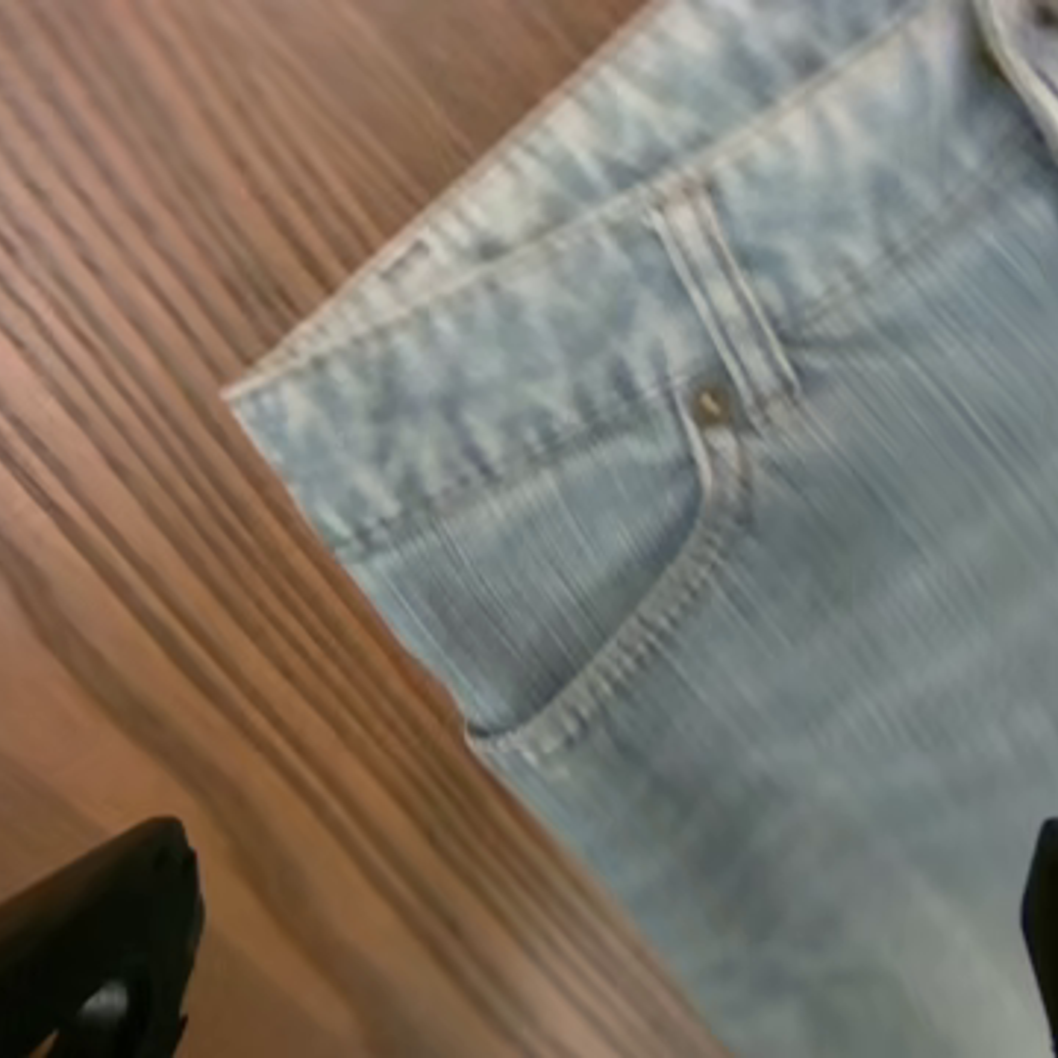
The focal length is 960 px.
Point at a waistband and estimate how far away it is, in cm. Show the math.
Position in the image: (392, 412)
Edge pixels: (284, 480), (1009, 91)
Size in pixels = √((1009 - 284)² + (480 - 91)²) = 823 px
Actual size ≈ 16.8 cm
Distance = focal length × actual size / size in pixels = 960 × 16.8 / 823 = 19.6 cm
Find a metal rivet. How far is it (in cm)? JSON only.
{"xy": [712, 409], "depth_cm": 20.9}
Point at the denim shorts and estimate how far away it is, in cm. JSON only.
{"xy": [906, 442], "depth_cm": 21.6}
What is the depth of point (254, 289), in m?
0.198
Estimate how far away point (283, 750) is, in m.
0.232
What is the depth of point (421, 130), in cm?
19.0
